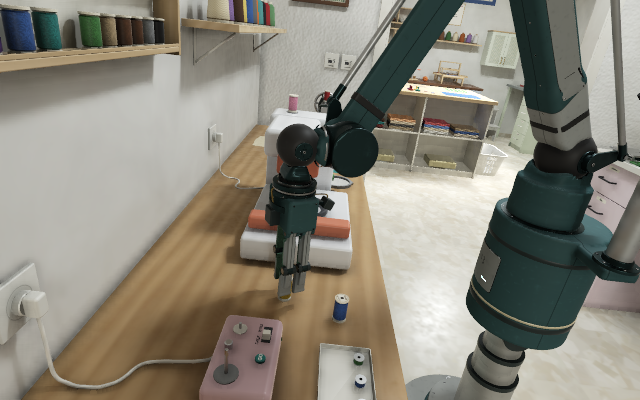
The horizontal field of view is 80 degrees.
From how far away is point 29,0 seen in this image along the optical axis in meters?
0.52

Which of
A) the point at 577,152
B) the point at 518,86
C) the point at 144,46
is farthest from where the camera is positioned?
the point at 518,86

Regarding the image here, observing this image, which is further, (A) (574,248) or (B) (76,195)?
(A) (574,248)

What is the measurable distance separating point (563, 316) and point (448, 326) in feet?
3.54

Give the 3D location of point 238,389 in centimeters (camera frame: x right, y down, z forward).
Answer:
(-12.5, 29.0, 58.8)

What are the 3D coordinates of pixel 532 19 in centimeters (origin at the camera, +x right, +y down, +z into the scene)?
(42.7, -36.3, 77.3)

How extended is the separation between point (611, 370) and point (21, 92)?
97.36 inches

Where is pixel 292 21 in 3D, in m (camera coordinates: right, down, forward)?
(-0.158, -1.024, 2.206)

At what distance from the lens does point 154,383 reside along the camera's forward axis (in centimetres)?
64.4

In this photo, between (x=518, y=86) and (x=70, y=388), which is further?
(x=518, y=86)

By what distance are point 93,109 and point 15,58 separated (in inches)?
10.80

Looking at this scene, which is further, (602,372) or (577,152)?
(602,372)

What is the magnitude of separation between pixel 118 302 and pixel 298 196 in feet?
1.48

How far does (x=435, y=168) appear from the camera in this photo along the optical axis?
4.41 m

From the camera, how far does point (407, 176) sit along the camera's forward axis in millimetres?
4247

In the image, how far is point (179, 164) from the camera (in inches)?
45.74

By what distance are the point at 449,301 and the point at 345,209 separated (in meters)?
1.36

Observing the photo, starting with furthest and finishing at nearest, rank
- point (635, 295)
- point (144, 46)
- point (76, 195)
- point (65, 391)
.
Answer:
point (635, 295), point (144, 46), point (76, 195), point (65, 391)

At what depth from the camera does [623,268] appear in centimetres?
83.1

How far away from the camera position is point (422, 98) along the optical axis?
4.21m

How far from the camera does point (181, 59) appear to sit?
3.557 ft

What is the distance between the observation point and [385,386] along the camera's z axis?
2.262 feet

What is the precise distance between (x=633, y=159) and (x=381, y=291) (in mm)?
2020
